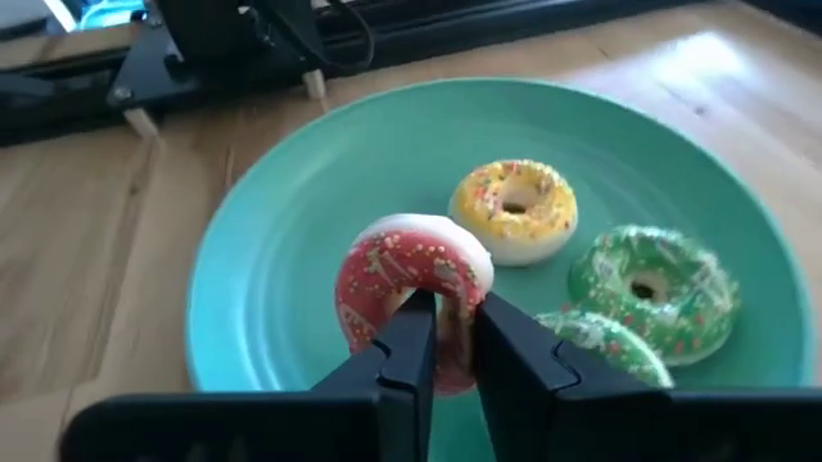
Question: Suppose something hits the red-pink donut at (384, 289) on the side opposite the green donut at (649, 289). Does the red-pink donut at (384, 289) move left or right in the image?
Answer: Right.

Question: If something is placed just right of the green donut at (649, 289) in the picture, is it on the side of the green donut at (649, 289) that faces the yellow donut at (515, 211)?
Answer: No.

Question: After turning this image a quarter turn clockwise, is the red-pink donut at (384, 289) above or below the yellow donut at (515, 211)?
Answer: Above.

Question: Does reaching the red-pink donut at (384, 289) with the camera take a longer move than reaching the yellow donut at (515, 211)?
Answer: No.

